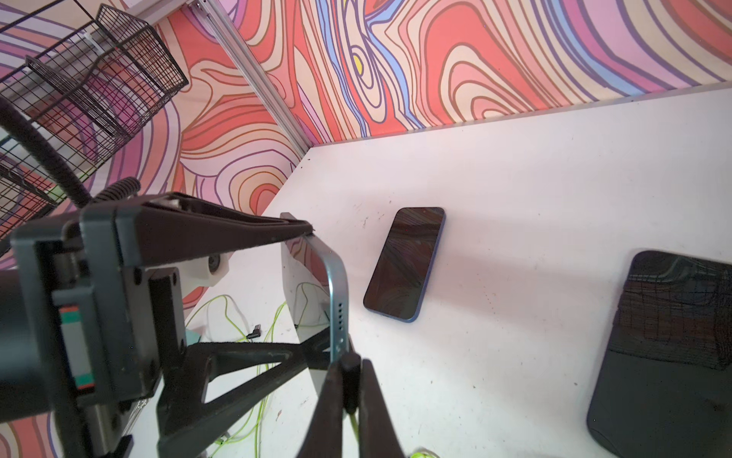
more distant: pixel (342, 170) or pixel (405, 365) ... pixel (342, 170)
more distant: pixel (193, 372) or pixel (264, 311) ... pixel (264, 311)
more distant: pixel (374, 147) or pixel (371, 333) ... pixel (374, 147)
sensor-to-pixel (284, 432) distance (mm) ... 279
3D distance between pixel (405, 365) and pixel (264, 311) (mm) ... 248
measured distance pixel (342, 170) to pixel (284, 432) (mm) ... 427
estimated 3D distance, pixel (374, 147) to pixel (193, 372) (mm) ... 482
